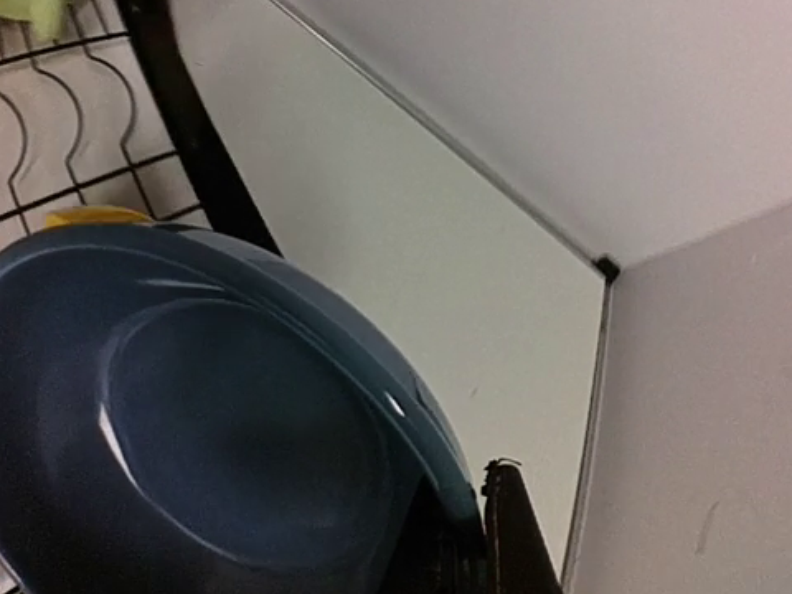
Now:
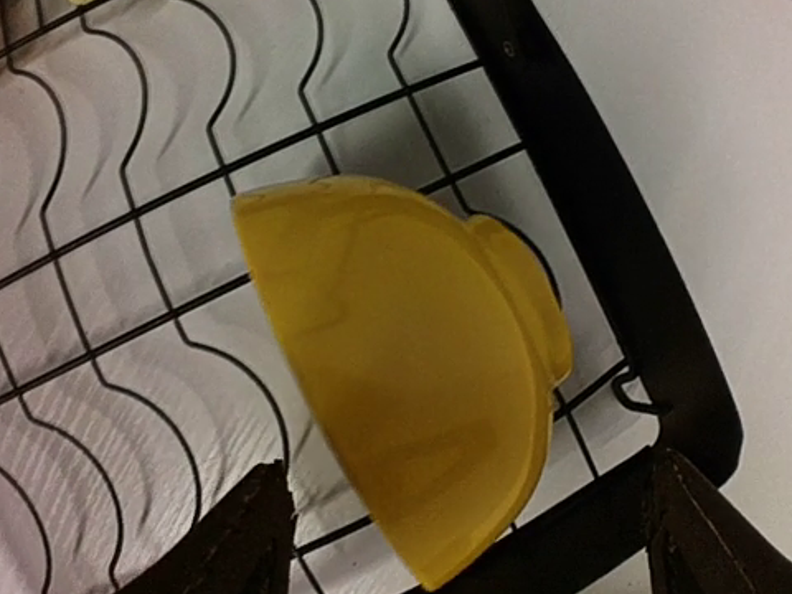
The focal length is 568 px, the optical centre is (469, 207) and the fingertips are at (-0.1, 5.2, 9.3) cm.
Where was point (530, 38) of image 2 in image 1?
[205, 136]
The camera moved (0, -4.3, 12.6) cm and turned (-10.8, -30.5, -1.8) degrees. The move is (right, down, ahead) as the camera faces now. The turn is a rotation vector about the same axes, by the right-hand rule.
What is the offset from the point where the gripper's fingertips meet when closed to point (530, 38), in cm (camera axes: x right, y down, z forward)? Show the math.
In image 1: (205, 136)
Lens distortion: too large to triangulate
Depth ≈ 17.2 cm
Right of the camera ≈ 1.9 cm
Down from the camera ≈ -5.3 cm
From the fingertips = (right, down, depth) - fingertips = (1.9, -5.3, 17.2) - (-0.1, 5.2, 9.3) = (2.0, -10.5, 7.9) cm
Between the fingers? no
